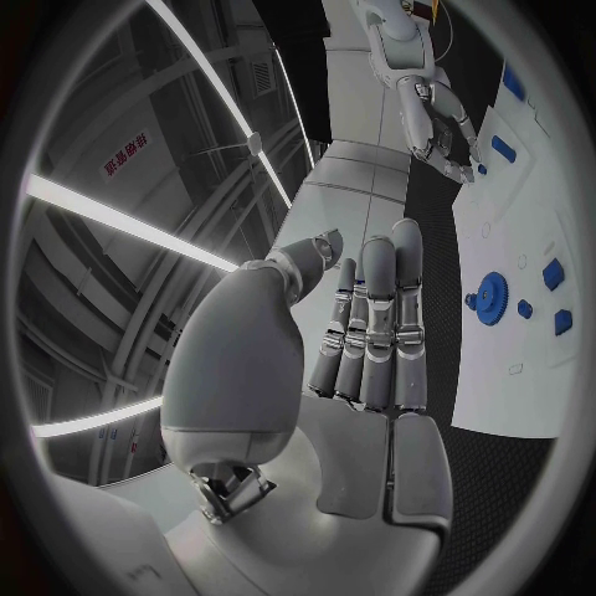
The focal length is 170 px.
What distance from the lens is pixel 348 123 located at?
1.51 meters

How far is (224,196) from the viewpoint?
6.607ft

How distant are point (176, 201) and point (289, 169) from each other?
2.44 meters

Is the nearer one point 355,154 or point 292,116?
point 355,154

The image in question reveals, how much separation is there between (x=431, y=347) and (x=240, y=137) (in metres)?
3.10

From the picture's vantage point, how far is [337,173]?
186.7 centimetres

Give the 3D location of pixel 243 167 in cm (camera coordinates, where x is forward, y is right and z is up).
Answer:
(219.4, -86.4, 160.5)

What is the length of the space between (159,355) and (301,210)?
7.556 ft

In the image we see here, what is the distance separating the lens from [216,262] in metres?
1.59

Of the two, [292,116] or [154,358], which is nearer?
[154,358]

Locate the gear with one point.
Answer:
(492, 297)

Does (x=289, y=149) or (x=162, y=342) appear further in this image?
(x=289, y=149)

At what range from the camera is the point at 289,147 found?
2956 millimetres

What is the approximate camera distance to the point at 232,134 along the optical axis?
2114 mm

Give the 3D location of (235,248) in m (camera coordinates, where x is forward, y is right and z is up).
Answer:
(2.515, -1.037, 0.624)

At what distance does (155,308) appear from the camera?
1.44 metres

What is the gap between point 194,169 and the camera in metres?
1.80

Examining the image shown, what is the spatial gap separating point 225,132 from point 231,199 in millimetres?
1020
